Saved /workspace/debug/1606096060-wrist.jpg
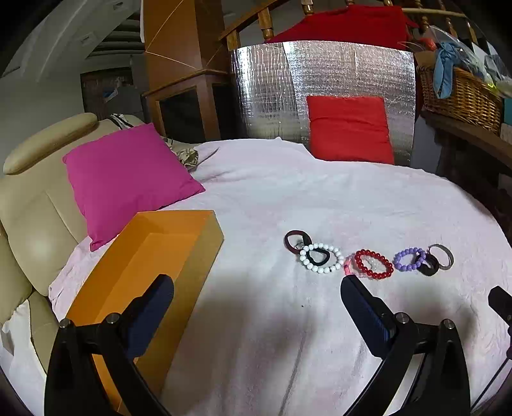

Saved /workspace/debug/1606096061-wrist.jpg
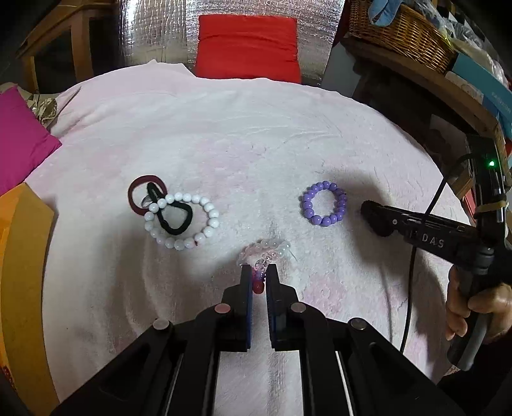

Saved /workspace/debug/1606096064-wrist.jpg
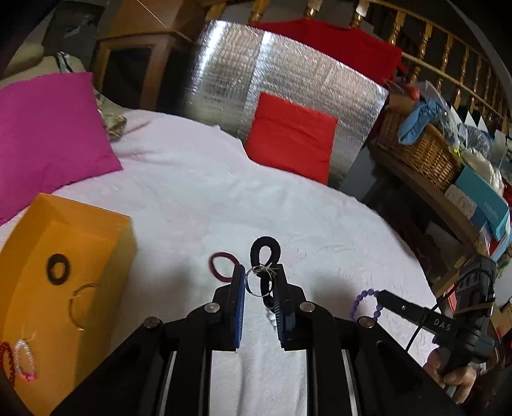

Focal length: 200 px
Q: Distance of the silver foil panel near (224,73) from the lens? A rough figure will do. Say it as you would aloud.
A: seventy-six centimetres
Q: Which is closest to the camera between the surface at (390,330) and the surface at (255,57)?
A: the surface at (390,330)
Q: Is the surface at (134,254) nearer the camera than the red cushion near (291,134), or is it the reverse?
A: the surface at (134,254)
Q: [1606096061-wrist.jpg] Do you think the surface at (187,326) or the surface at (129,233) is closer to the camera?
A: the surface at (187,326)
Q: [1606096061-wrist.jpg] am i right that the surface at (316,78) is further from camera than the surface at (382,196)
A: yep
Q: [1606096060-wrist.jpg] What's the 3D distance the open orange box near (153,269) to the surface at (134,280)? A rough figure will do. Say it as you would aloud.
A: four centimetres
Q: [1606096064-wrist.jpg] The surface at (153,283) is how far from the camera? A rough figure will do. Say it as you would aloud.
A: twenty-two centimetres
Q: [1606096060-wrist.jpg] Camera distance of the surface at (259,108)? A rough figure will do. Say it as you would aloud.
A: ninety-eight centimetres
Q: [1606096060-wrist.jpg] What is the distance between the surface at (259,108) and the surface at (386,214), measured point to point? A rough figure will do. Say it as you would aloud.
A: ninety-one centimetres
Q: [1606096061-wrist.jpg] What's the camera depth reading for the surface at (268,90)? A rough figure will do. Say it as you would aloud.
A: forty-one centimetres
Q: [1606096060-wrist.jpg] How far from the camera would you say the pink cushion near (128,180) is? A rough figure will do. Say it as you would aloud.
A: forty-six centimetres
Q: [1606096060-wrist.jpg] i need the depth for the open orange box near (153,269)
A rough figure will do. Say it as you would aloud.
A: thirty-one centimetres
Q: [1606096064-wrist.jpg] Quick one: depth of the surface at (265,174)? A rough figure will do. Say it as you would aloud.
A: sixty-one centimetres
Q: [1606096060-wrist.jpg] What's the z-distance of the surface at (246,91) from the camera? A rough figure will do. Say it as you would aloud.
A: ninety-three centimetres
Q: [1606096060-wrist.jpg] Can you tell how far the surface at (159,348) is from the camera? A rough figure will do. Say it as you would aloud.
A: seventeen centimetres
